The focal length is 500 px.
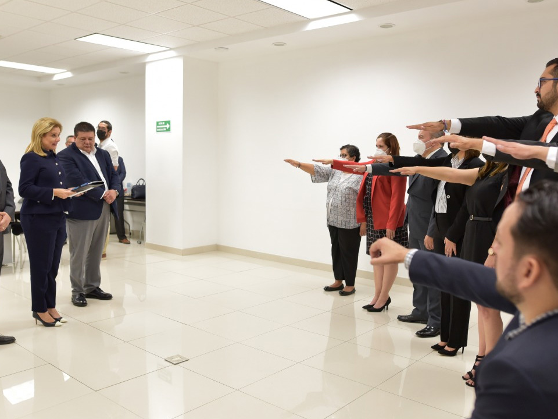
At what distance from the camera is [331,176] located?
19.1 ft

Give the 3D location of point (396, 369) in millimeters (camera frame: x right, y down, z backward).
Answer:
(858, 1174, -3701)

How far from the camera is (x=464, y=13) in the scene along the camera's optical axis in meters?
5.40

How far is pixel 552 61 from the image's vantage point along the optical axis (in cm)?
285

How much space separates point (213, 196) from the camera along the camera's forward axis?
8.48 meters

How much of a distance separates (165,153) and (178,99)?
0.92 metres

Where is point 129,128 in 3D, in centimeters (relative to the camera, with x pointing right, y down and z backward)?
(-306, -166, -1027)

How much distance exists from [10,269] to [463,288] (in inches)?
271

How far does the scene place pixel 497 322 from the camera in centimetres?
322

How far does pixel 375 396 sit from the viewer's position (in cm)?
326

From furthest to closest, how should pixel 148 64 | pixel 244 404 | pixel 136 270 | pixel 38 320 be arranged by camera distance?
1. pixel 148 64
2. pixel 136 270
3. pixel 38 320
4. pixel 244 404

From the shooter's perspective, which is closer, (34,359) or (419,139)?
(34,359)

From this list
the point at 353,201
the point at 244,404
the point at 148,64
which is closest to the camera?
the point at 244,404

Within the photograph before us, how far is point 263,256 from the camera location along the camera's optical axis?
26.0 ft

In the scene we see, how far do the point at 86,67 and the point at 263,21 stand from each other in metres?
4.74

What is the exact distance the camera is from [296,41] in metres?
6.80

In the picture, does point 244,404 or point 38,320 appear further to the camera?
point 38,320

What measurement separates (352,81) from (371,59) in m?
0.37

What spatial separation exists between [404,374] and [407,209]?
176cm

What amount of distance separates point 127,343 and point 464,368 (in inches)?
105

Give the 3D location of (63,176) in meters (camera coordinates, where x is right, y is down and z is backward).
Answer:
(-1.94, -0.30, -4.51)

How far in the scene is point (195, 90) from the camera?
8.06 meters

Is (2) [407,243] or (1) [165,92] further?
(1) [165,92]
